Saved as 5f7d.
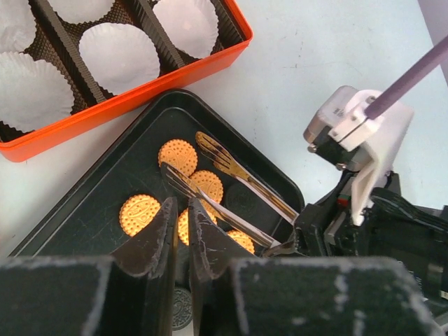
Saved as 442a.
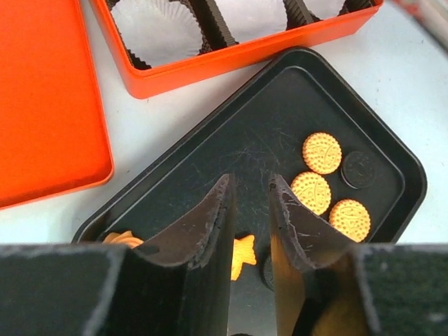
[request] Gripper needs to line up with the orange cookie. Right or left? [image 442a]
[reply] Right.
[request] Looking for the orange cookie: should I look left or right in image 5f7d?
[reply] Left.
